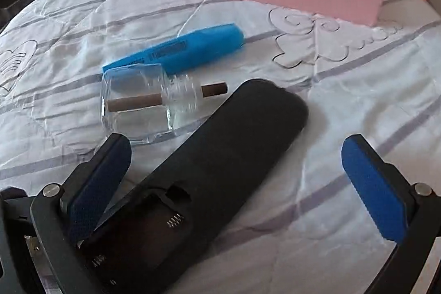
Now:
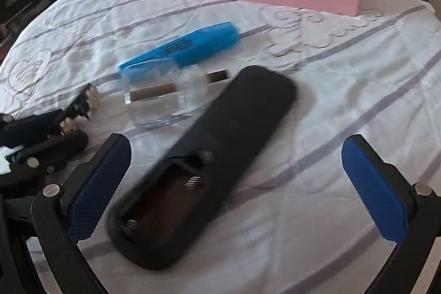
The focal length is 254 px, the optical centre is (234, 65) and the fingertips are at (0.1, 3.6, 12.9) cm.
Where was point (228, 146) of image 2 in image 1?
[219, 177]
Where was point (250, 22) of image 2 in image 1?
[257, 25]
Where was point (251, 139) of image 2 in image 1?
[248, 170]
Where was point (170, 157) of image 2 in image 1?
[147, 187]
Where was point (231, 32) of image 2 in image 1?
[234, 36]
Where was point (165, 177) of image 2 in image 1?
[143, 209]
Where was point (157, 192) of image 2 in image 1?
[134, 226]
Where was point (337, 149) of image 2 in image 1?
[349, 186]
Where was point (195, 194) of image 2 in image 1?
[178, 232]
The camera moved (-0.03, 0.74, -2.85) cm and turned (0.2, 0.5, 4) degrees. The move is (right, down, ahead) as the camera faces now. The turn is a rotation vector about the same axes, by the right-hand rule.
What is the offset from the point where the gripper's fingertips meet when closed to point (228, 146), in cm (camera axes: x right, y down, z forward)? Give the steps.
Match in image 1: (219, 177)
Lens distortion: too large to triangulate
Depth ≈ 13.5 cm
Right of the camera ≈ -0.4 cm
Down from the camera ≈ 4.5 cm
From the fingertips = (right, down, depth) - fingertips = (-0.4, 4.5, 13.5) - (0.1, 3.6, 12.9) = (-0.5, 0.9, 0.6) cm
If I closed now, would that point be between the fingertips? yes
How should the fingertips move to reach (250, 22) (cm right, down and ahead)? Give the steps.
Match in image 1: (257, 25)
Lens distortion: small
With the camera's turn undone = (257, 25) rotated by (-0.2, -0.5, -4) degrees = (252, 25)
Disparity in y = 25 - 22 = 3 px, too small to triangulate
Depth ≈ 24.0 cm
Right of the camera = (x - centre x) * depth / focal length = (250 - 234) * 24.0 / 254 = 1.5 cm
Down from the camera = (y - centre y) * depth / focal length = (22 - 65) * 24.0 / 254 = -4.1 cm
From the fingertips = (right, down, depth) - fingertips = (1.5, -4.1, 24.0) - (0.1, 3.6, 12.9) = (1.4, -7.7, 11.1) cm
If I closed now, would that point be between the fingertips? no
